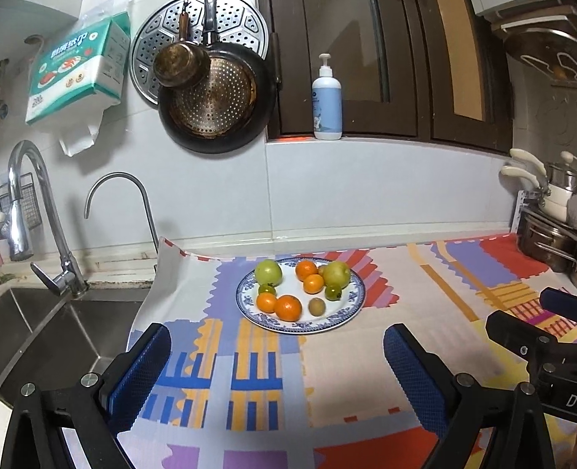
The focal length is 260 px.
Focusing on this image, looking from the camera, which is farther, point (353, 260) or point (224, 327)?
point (353, 260)

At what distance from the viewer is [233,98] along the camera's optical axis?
40.4cm

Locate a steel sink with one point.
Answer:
[28,336]

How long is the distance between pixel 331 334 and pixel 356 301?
0.248 feet

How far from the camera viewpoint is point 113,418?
0.163 ft

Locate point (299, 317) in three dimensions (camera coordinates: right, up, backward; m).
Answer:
(0.017, -0.120, -0.363)

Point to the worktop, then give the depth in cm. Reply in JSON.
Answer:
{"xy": [348, 383], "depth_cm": 26.0}

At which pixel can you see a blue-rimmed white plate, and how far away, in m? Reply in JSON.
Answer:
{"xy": [358, 298], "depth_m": 0.393}

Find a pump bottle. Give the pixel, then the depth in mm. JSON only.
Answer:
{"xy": [327, 100], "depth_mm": 460}

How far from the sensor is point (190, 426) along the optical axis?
205 mm

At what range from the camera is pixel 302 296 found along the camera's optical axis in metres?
0.43

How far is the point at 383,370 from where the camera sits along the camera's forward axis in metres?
0.27

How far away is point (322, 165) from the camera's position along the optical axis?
0.51m

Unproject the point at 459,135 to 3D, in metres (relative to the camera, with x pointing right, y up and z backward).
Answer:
(0.459, 0.274, -0.548)

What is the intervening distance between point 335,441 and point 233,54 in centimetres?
57.1

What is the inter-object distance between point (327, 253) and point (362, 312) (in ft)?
0.62

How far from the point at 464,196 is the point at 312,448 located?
24.97 inches

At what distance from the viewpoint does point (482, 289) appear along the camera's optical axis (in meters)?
0.40

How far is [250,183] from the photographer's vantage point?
0.51 meters

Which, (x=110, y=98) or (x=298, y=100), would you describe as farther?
(x=298, y=100)

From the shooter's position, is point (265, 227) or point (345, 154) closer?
point (345, 154)
